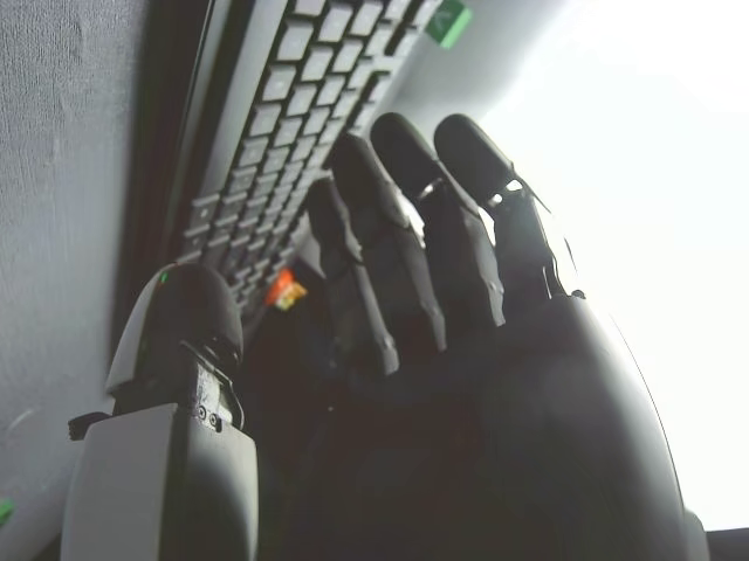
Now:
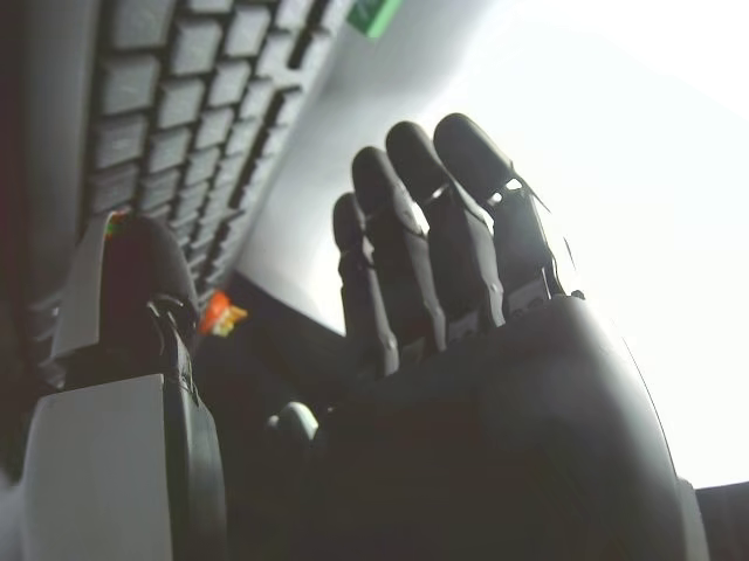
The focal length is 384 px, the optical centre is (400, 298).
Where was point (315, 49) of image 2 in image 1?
[406, 41]
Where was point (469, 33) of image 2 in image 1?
[527, 52]
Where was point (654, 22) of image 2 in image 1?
[695, 47]
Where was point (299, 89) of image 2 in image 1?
[389, 75]
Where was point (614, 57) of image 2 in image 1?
[658, 77]
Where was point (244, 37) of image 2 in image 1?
[366, 23]
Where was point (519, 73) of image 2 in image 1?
[569, 88]
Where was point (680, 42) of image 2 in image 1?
[719, 65]
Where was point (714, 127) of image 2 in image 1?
out of view
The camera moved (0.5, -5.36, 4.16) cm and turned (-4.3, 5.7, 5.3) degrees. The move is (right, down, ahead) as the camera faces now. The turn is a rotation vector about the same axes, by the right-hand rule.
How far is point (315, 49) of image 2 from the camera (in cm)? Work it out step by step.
Same point in image 1: (406, 41)
Lens distortion: small
Without the rotation = (406, 41) rotated by (4.3, -5.7, -5.3) degrees = (340, -3)
Shift in y = -3 − 49 = -52 px
Pixels from centre = -3 − 298 = -301 px
Depth = (focal length × move down − pixels from centre × move ahead) ÷ shift = (384 × (-5.36) − (-301) × 4.16) ÷ (-52) = (-2058.24 − (-1252.16)) ÷ (-52) = -806.08 ÷ (-52) = 15.5 cm
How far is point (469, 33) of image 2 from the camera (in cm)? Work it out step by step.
Same point in image 1: (527, 52)
Lens distortion: small
Without the rotation = (527, 52) rotated by (4.3, -5.7, -5.3) degrees = (466, 7)
Shift in y = 7 − 33 = -26 px
Pixels from centre = 7 − 298 = -291 px
Depth = (focal length × move down − pixels from centre × move ahead) ÷ shift = (384 × (-5.36) − (-291) × 4.16) ÷ (-26) = (-2058.24 − (-1210.56)) ÷ (-26) = -847.68 ÷ (-26) = 32.6 cm
